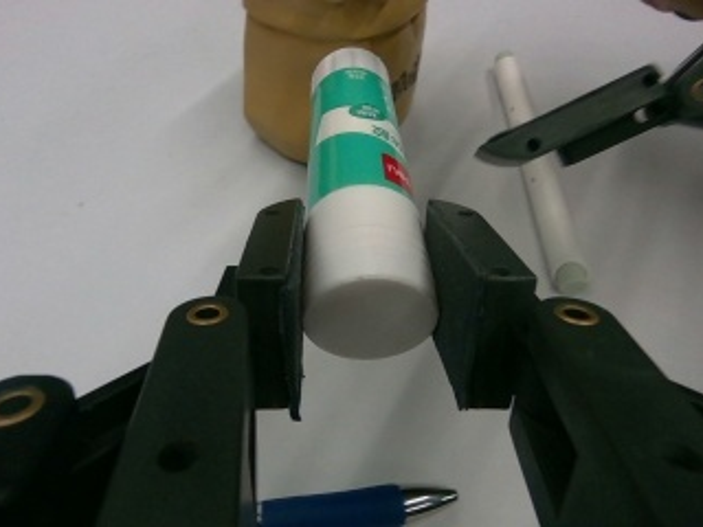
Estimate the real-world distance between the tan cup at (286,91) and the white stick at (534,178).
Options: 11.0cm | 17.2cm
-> 11.0cm
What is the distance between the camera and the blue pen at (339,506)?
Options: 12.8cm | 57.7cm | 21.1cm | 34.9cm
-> 12.8cm
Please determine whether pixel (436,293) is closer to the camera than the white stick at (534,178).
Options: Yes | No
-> Yes
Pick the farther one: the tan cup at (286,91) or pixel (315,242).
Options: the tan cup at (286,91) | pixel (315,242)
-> the tan cup at (286,91)
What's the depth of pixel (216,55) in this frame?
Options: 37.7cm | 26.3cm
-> 26.3cm
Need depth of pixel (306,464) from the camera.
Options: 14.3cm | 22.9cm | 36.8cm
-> 14.3cm
